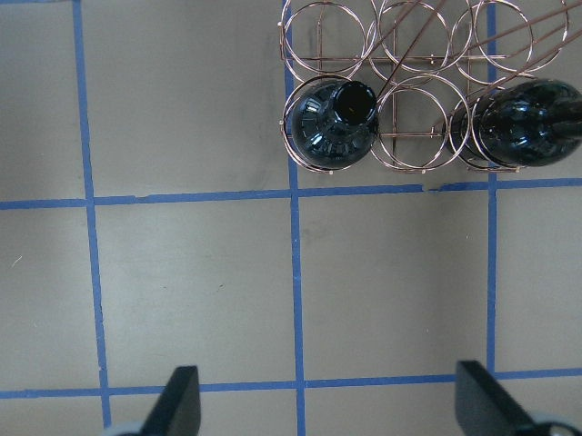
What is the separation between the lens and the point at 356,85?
240 mm

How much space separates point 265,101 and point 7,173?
12.58 inches

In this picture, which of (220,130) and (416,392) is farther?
(416,392)

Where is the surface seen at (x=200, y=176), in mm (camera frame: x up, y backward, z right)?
(46, -499, -114)

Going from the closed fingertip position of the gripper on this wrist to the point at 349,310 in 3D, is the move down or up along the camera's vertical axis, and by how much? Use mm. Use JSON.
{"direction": "down", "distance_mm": 57}

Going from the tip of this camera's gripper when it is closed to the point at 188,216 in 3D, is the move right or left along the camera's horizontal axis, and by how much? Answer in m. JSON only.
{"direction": "left", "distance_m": 0.140}

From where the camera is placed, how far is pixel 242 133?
1.622 ft

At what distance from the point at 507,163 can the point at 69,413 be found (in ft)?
1.901

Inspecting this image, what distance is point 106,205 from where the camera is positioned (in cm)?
50.2

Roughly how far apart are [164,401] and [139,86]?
1.464 feet

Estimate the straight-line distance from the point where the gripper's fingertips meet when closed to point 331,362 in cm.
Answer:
38.4

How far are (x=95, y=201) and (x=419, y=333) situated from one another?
42.5 centimetres

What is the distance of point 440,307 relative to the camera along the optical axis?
0.516 meters

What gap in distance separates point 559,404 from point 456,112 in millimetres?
395

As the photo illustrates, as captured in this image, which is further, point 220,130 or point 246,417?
point 246,417

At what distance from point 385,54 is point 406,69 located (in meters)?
0.033

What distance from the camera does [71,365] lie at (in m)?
0.521

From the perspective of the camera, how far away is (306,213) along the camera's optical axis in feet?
1.653

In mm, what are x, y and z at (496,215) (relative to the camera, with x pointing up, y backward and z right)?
(-1, -505, 241)

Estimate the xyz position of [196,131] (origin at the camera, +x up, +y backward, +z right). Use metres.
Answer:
(0.099, -0.494, -0.117)

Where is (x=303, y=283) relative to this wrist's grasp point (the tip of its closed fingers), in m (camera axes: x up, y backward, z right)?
(-0.024, -0.353, -0.003)

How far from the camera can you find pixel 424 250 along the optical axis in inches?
20.03

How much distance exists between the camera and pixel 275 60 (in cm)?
48.7

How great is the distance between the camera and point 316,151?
33.2cm

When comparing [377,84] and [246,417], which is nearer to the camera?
[377,84]
